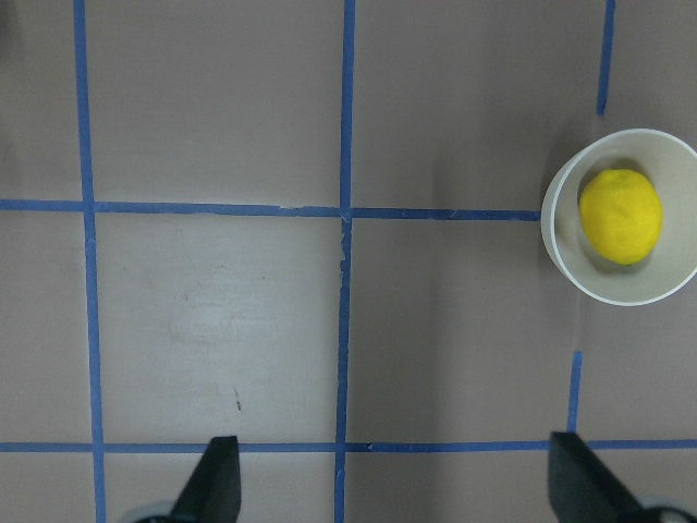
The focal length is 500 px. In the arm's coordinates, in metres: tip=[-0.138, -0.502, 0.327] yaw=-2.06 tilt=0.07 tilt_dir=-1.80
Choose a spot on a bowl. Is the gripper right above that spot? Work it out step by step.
Bowl: pixel (655, 153)
Spot straight below the gripper: (344, 290)
Offset right in the image ≈ 0.277 m
Offset up in the image ≈ 0.121 m
Image right, in the arm's axes = (cos(yaw), sin(yaw)) = (cos(-2.06), sin(-2.06)) = (-0.470, -0.883)
Image up, in the arm's axes = (-sin(yaw), cos(yaw)) = (0.883, -0.470)
Move = offset right × image right + offset up × image up = 0.277 × (-0.470, -0.883) + 0.121 × (0.883, -0.470) = (-0.023, -0.301) m
Goal = tip + move = (-0.138, -0.502) + (-0.023, -0.301) = (-0.161, -0.803) m
Distance to move = √((-0.023)² + (-0.301)²) = 0.302 m
Lined up (within 0.02 m)? 0.302 ≥ 0.02, so no
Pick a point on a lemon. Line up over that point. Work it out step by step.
Lemon: pixel (621, 209)
Spot straight below the gripper: (344, 290)
Offset right in the image ≈ 0.244 m
Offset up in the image ≈ 0.072 m
Image right, in the arm's axes = (cos(yaw), sin(yaw)) = (cos(-2.06), sin(-2.06)) = (-0.470, -0.883)
Image up, in the arm's axes = (-sin(yaw), cos(yaw)) = (0.883, -0.470)
Move = offset right × image right + offset up × image up = 0.244 × (-0.470, -0.883) + 0.072 × (0.883, -0.470) = (-0.051, -0.249) m
Goal = tip + move = (-0.138, -0.502) + (-0.051, -0.249) = (-0.189, -0.751) m
Distance to move = √((-0.051)² + (-0.249)²) = 0.254 m
Already lined up (within 0.02 m)? 0.254 ≥ 0.02, so no
